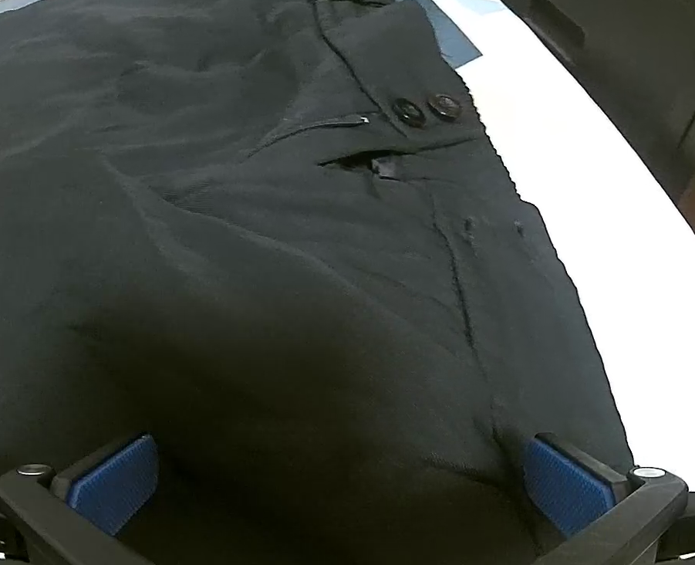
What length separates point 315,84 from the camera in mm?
245

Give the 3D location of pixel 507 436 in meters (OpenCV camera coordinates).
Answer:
(0.045, 0.043, 0.153)

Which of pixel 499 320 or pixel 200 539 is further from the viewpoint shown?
pixel 499 320

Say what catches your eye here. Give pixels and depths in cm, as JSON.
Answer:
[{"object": "white table", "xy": [606, 160], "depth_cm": 28.0}]

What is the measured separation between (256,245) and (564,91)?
241mm

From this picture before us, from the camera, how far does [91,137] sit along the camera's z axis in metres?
0.23

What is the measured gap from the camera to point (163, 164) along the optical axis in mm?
218

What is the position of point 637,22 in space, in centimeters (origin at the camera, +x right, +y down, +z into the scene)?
(17.6, -15.9, 29.2)

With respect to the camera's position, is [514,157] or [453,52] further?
[453,52]

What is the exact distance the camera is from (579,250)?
23.6 centimetres

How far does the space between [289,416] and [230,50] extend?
20.7cm

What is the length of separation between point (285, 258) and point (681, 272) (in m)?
0.18

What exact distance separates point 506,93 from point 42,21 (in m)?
0.29

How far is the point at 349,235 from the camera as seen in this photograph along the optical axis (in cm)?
19.2

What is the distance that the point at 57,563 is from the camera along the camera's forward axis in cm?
6.4

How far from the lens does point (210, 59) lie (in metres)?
0.27

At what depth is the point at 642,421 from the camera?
0.19m

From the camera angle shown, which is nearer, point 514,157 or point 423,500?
point 423,500
